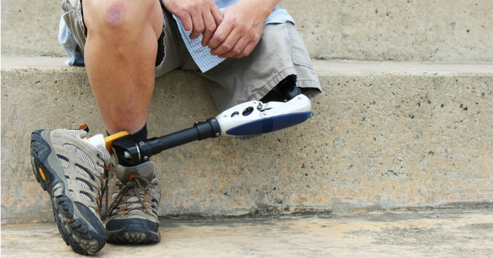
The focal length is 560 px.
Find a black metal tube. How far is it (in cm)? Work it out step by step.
Pixel: (179, 138)
Edges: (132, 154), (219, 126)
Size in pixels = sqrt((219 - 132)**2 + (154 - 126)**2) = 91 px
Physical size ~ 20.7 cm
Depth = focal length * physical size / size in pixels = 560 * 20.7 / 91 = 127.4 cm
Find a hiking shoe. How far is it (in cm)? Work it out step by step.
Pixel: (74, 183)
Edges: (60, 129), (90, 253)
Size in pixels = sqrt((90 - 60)**2 + (253 - 129)**2) = 128 px
Physical size ~ 25.6 cm
Depth = focal length * physical size / size in pixels = 560 * 25.6 / 128 = 112.0 cm
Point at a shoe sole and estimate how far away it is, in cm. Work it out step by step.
Pixel: (61, 199)
Edges: (31, 134), (93, 254)
Size in pixels = sqrt((93 - 31)**2 + (254 - 134)**2) = 135 px
Physical size ~ 26.0 cm
Depth = focal length * physical size / size in pixels = 560 * 26.0 / 135 = 107.9 cm
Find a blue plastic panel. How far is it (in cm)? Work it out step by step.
Pixel: (269, 124)
Edges: (226, 133), (309, 115)
Size in pixels = sqrt((309 - 226)**2 + (133 - 115)**2) = 85 px
Physical size ~ 19.7 cm
Depth = focal length * physical size / size in pixels = 560 * 19.7 / 85 = 129.8 cm
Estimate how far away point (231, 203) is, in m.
1.48
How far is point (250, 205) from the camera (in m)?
1.49
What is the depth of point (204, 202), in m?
1.48
